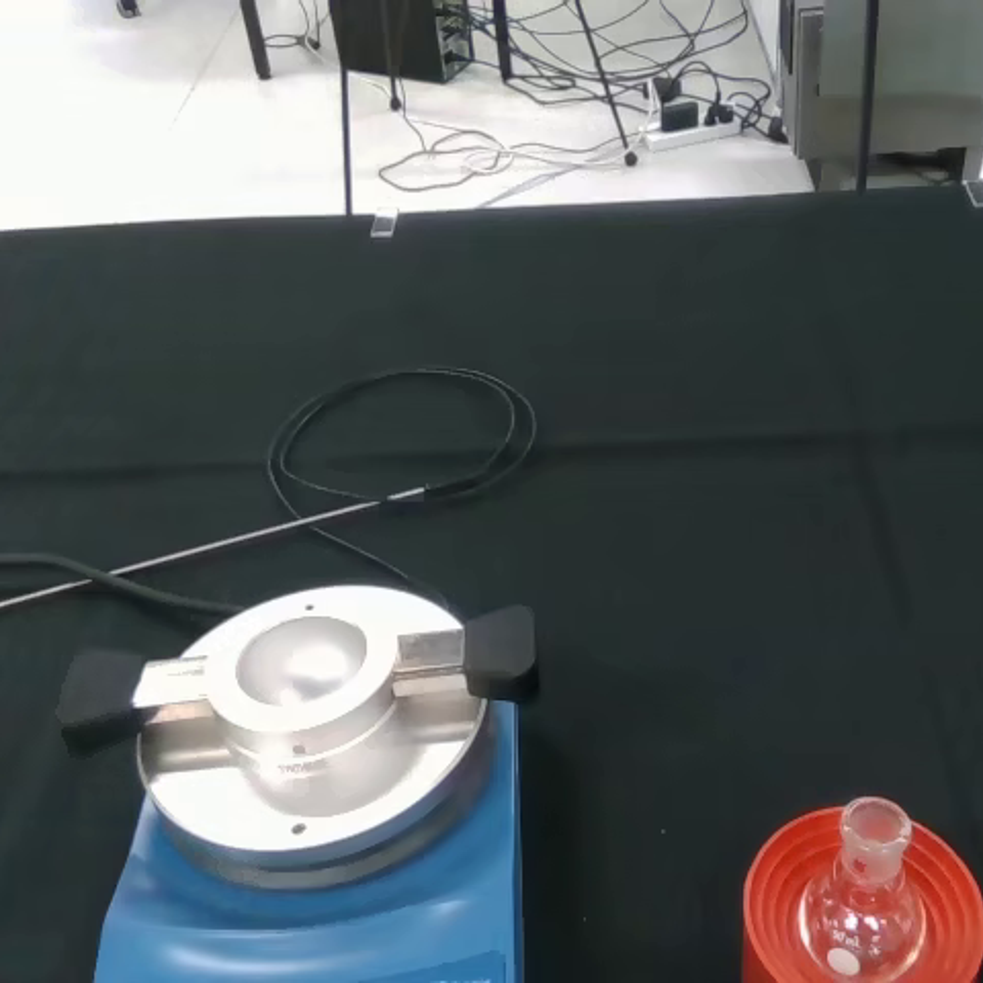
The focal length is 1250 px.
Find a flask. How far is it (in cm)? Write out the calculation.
Position in the image: (863, 914)
Edges: (806, 894), (910, 887)
Size in the image = √((910 - 806)² + (894 - 887)²) = 104 px
Physical size ≈ 4.1 cm
Distance from the camera = focal length · physical size / size in the image = 1250 · 4.1 / 104 = 49.3 cm
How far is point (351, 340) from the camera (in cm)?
90.3
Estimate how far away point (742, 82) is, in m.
2.976
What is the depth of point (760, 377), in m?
0.861
